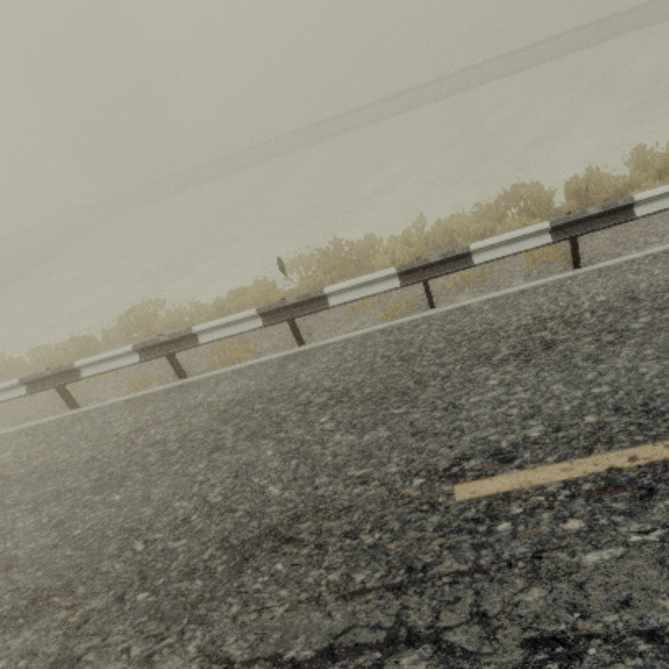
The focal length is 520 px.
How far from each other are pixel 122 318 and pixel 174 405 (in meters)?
4.90

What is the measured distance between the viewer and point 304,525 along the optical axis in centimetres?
425

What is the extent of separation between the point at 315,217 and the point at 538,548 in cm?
1623

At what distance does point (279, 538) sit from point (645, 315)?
421 centimetres

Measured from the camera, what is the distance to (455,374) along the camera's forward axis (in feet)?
18.0

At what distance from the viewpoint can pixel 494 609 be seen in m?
3.03

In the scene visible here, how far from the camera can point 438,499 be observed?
3.97 m

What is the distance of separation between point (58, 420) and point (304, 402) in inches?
184

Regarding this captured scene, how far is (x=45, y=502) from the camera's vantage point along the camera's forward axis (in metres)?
6.15

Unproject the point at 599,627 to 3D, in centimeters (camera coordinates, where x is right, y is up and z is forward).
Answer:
(149, -164, 271)

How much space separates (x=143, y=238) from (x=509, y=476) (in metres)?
25.8

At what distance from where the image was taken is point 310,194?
896 inches

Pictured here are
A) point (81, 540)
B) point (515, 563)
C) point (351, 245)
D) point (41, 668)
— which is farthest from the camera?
point (351, 245)

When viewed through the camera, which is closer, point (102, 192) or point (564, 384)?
point (564, 384)

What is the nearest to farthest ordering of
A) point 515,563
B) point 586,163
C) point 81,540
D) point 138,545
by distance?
point 515,563 → point 138,545 → point 81,540 → point 586,163

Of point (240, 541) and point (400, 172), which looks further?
point (400, 172)

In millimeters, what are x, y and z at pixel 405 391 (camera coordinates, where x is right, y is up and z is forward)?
(774, -619, 5535)

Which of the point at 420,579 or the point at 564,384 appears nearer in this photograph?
the point at 420,579

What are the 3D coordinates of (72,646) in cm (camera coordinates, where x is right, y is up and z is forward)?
(-202, -244, 402)

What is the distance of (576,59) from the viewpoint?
3097 centimetres

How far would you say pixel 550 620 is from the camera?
2844 millimetres

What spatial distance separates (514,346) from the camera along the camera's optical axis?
18.3ft

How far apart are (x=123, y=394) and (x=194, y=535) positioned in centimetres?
473
